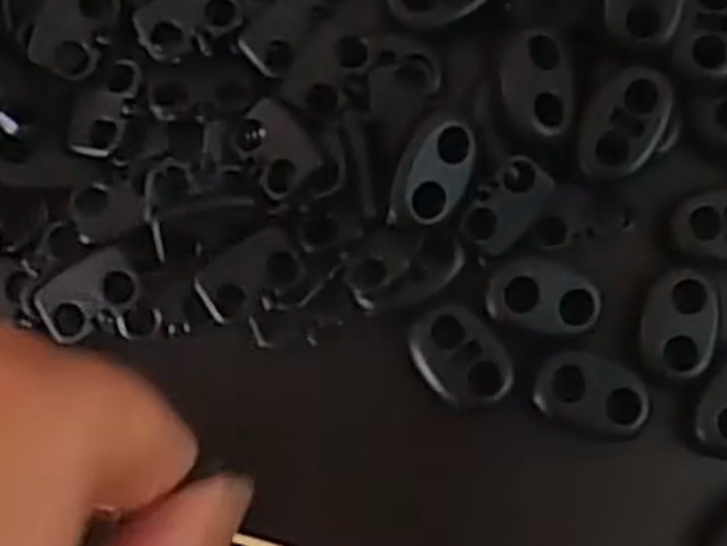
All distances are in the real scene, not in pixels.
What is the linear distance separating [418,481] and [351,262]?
0.386 feet

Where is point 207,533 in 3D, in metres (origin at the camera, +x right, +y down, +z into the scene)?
(-0.021, 0.035, 0.139)

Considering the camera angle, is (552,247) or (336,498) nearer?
(552,247)

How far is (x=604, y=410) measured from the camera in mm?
177

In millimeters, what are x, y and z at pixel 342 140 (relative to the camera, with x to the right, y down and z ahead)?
(-4, -22, 174)

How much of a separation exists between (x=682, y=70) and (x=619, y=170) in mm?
21

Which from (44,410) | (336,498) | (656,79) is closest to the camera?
(44,410)

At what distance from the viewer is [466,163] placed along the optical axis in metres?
0.174

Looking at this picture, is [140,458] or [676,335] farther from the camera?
[676,335]

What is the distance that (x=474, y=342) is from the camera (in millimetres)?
178

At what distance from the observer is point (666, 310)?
179 mm

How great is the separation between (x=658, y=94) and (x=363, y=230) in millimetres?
56

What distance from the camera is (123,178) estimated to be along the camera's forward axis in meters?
0.181

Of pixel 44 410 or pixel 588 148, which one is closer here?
pixel 44 410

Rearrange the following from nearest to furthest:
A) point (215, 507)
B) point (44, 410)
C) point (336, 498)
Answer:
1. point (44, 410)
2. point (215, 507)
3. point (336, 498)

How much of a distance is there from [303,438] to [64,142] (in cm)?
11.5

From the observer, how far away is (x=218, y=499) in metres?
0.142

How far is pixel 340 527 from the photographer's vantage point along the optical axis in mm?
270

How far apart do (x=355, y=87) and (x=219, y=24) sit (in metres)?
0.026

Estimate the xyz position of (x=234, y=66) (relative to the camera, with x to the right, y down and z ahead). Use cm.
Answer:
(-2.2, -3.6, 18.1)

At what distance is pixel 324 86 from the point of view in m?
0.179

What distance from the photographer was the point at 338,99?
0.179 m

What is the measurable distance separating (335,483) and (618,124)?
0.136m
